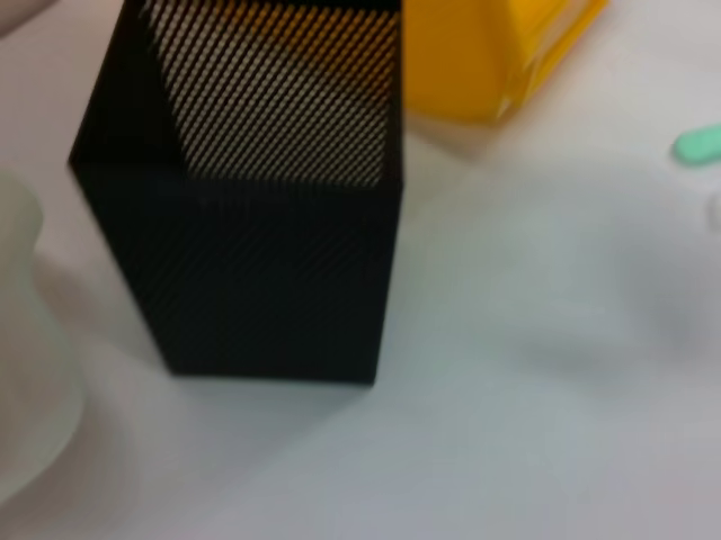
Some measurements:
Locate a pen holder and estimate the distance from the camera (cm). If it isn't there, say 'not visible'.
(x=272, y=225), 15.9 cm
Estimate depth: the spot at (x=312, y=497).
21.6 cm
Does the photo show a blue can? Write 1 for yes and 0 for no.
0
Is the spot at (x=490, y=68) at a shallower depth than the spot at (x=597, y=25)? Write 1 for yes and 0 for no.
1
